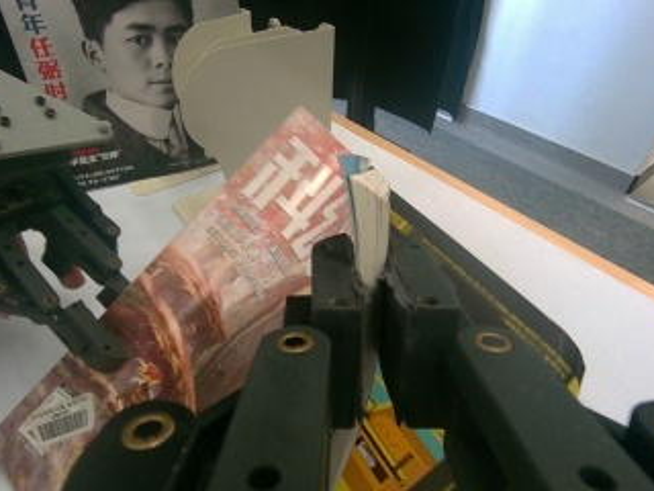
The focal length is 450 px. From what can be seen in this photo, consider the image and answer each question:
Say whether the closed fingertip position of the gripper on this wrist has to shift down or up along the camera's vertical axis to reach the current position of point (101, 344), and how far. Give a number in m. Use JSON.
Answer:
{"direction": "down", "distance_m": 0.043}

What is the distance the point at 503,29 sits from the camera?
1.685 meters

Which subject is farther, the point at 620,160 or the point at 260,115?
the point at 620,160

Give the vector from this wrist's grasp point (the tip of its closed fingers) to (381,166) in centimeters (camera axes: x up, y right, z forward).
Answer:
(9.7, 5.4, 39.9)

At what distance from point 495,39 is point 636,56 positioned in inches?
19.70

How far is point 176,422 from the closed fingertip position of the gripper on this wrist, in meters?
0.064

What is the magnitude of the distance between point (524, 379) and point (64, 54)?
495 millimetres

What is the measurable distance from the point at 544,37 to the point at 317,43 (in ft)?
5.206

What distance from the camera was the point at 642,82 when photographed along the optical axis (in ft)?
4.690

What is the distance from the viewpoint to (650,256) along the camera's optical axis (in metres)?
1.378

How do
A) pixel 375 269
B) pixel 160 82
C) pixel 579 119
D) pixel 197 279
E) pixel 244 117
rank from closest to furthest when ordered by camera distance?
pixel 375 269 → pixel 197 279 → pixel 244 117 → pixel 160 82 → pixel 579 119

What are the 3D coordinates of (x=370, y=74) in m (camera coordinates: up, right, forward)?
(0.611, 0.157, 1.588)

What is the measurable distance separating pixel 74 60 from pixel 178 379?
1.199 ft

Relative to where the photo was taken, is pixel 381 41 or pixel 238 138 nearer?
pixel 238 138

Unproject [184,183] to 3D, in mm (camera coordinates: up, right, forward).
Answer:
(67, -154, 480)

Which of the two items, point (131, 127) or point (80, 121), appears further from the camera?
point (131, 127)

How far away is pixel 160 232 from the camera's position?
0.417 metres

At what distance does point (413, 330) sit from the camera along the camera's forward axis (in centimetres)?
7.7

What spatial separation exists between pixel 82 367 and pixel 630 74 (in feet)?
5.779

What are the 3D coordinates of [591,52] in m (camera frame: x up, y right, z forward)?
(0.654, 0.896, 1.493)

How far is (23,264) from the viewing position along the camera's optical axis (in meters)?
0.219

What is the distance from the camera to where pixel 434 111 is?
4.967 feet

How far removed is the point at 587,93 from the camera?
1.564 metres

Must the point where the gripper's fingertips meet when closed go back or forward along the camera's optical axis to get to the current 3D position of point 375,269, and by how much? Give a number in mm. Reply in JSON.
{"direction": "back", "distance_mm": 20}

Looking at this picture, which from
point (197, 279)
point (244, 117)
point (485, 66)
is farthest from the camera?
point (485, 66)

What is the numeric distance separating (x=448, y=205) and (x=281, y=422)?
1.400 feet

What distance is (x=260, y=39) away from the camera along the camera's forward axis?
31.5 centimetres
